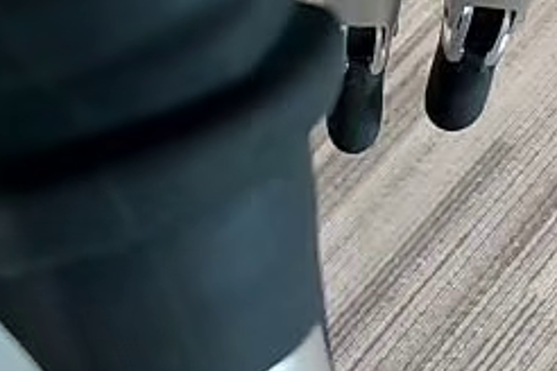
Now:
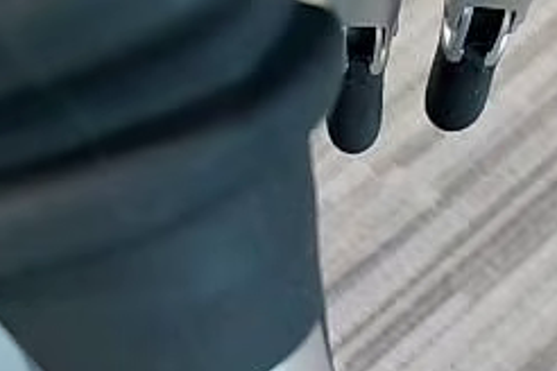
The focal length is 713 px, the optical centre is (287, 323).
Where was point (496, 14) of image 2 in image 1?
on the gripper
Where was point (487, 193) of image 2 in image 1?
hidden
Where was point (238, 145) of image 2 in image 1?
on the gripper
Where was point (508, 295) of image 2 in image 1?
[345, 210]
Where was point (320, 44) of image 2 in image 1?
on the gripper
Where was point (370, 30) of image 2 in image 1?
on the gripper
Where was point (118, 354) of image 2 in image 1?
on the gripper
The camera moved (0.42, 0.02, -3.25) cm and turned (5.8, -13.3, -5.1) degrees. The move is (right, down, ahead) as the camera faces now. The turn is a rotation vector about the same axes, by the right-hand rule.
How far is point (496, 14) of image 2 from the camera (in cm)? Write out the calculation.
In image 1: it moves with the camera, so can't triangulate
Estimated depth ≈ 17.1 cm
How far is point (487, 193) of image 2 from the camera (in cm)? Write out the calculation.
In image 1: hidden, so can't triangulate
Estimated depth ≈ 71.5 cm
